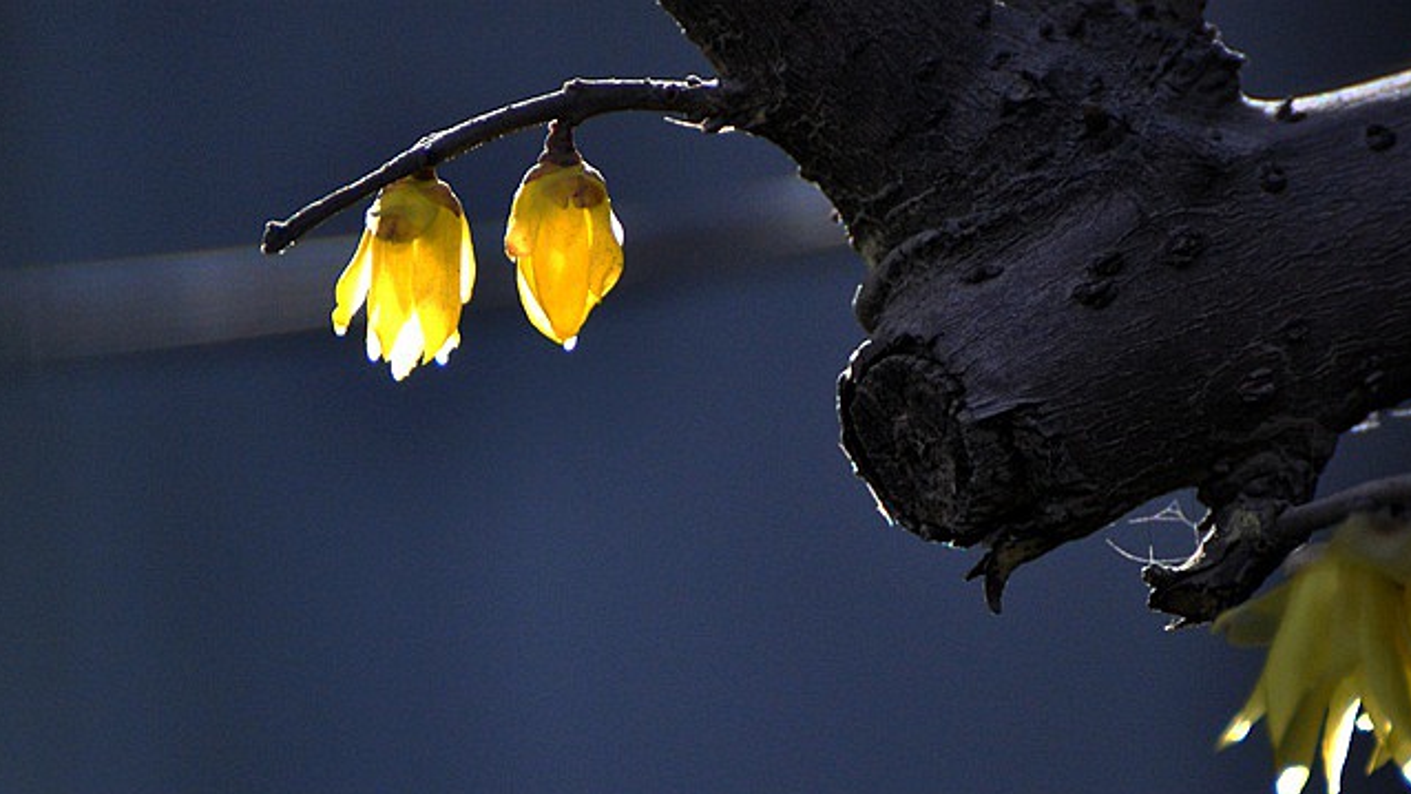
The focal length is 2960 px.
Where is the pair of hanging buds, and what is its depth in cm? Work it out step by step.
Pixel: (443, 264)
Endpoints: (332, 310), (613, 215)
Size in pixels = √((613 − 332)² + (310 − 215)²) = 297 px
Physical size ≈ 2.9 cm
Distance from the camera = focal length × physical size ÷ size in pixels = 2960 × 2.9 ÷ 297 = 28.9 cm
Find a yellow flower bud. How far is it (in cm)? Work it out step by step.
Pixel: (410, 275)
Endpoints: (394, 379), (425, 171)
Size in pixels = √((425 − 394)² + (379 − 171)²) = 210 px
Physical size ≈ 2.0 cm
Distance from the camera = focal length × physical size ÷ size in pixels = 2960 × 2.0 ÷ 210 = 28.2 cm
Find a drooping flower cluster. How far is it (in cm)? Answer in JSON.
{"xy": [1387, 653], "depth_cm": 28.3}
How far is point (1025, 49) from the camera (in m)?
0.283
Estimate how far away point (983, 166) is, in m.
0.283
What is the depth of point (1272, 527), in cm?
27.5
